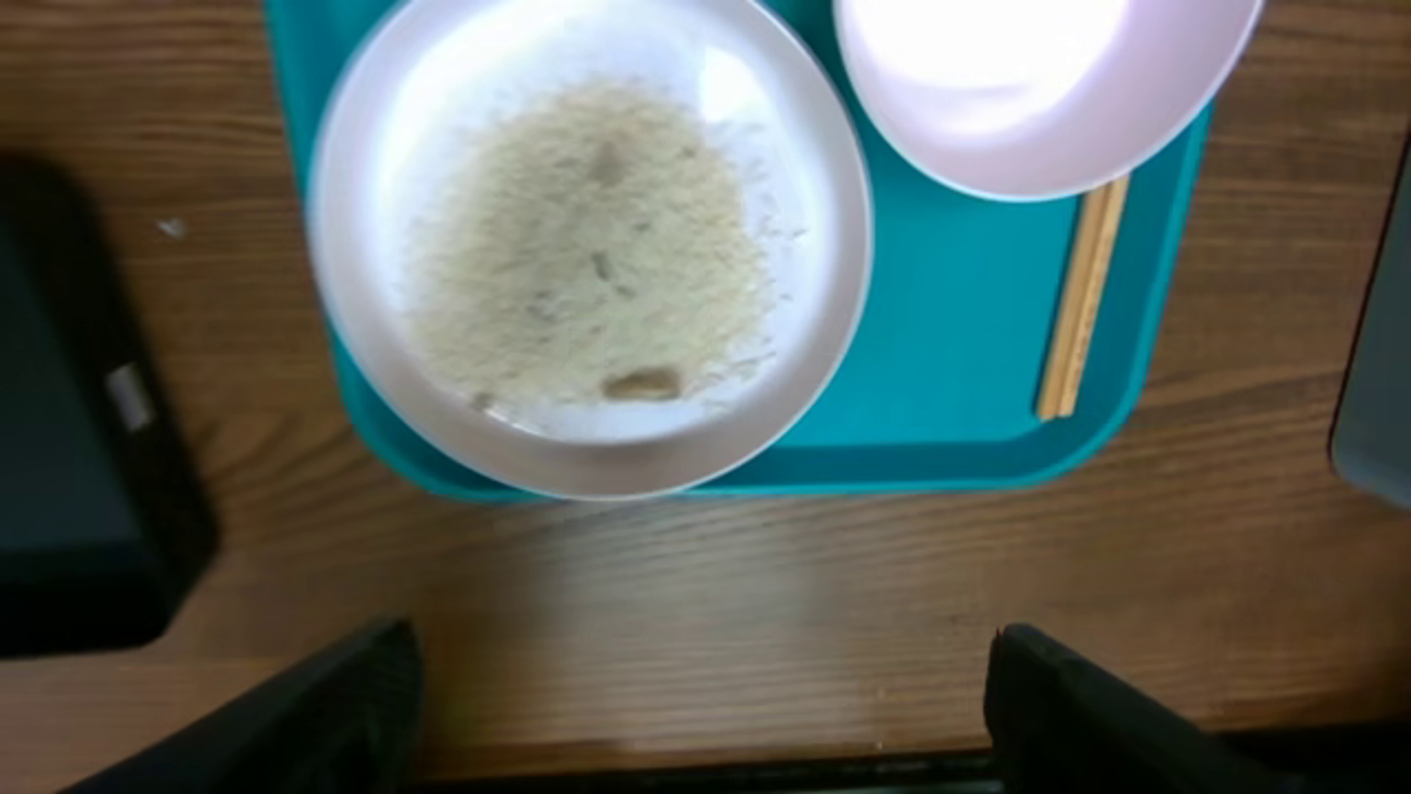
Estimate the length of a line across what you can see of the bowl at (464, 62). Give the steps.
Real size ≈ 18.8 cm
Opposite edges: (311, 250), (871, 250)
Apparent size = 871 − 311 = 560 px
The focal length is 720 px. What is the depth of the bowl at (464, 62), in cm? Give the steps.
Depth = focal length × real size / apparent size = 720 × 18.8 / 560 = 24.2 cm
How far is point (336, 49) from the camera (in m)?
0.231
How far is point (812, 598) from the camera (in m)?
0.326
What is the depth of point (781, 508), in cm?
30.8
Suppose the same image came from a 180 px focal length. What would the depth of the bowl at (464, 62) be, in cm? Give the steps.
Depth = focal length × real size / apparent size = 180 × 18.8 / 560 = 6.0 cm
